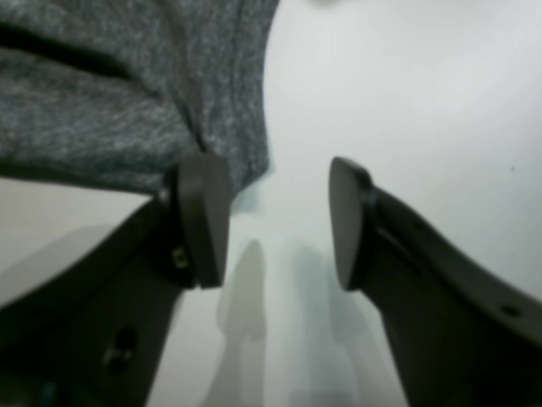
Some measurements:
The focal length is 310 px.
- What's the distance from my viewpoint to the surface at (239, 192) in millimetres?
= 166
- How far does the surface at (341, 111) lie from the point of view of this shot in millimetres?
= 176
- whats closer to the camera the surface at (46, 93) or the surface at (388, 48)
= surface at (46, 93)
- I need to know which of the surface at (251, 15) and the surface at (507, 233) is farther from the camera.
= surface at (507, 233)
